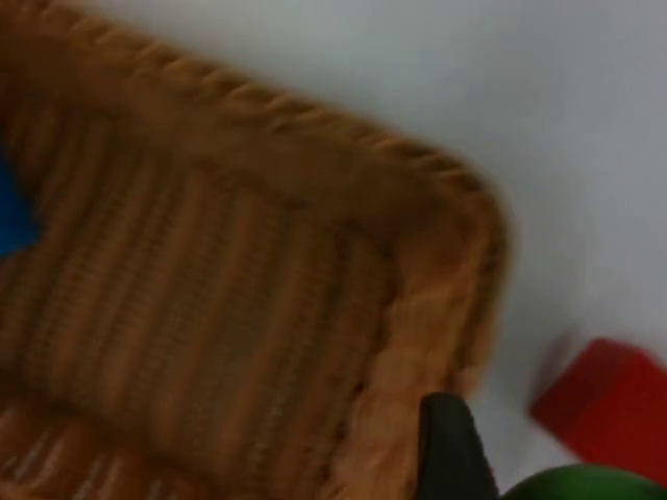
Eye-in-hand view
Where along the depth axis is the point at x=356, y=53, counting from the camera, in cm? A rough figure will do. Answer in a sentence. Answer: The point at x=356, y=53 has a depth from the camera of 29 cm.
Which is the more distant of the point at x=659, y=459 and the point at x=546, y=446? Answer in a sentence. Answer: In this photo, of the point at x=659, y=459 and the point at x=546, y=446, the more distant one is the point at x=546, y=446.
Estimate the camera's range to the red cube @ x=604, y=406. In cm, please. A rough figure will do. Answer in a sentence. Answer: From where the picture was taken, the red cube @ x=604, y=406 is about 23 cm away.
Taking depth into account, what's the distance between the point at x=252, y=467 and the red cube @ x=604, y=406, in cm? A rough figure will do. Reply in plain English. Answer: Straight-line distance, the point at x=252, y=467 to the red cube @ x=604, y=406: 14 cm.
